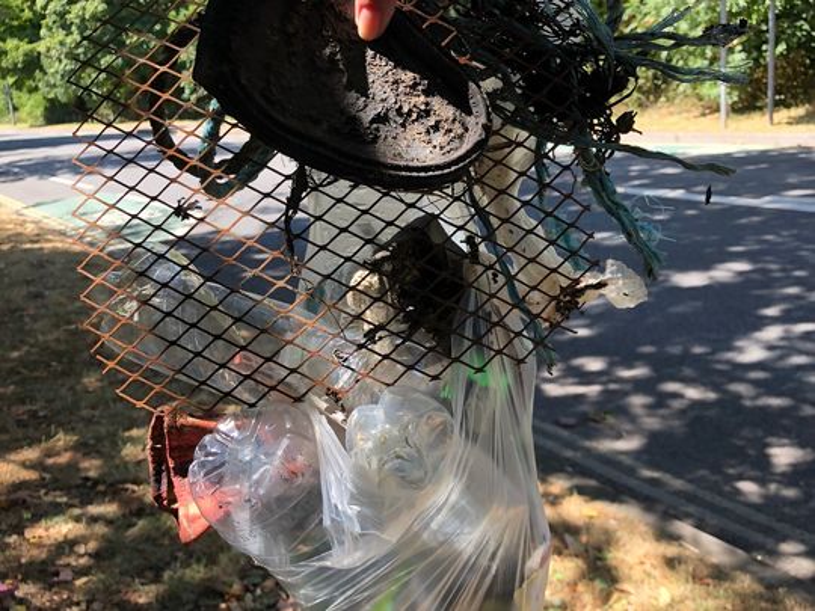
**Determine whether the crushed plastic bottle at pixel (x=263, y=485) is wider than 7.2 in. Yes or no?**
no

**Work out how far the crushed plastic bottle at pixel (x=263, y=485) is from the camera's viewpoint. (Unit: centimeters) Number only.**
84.4

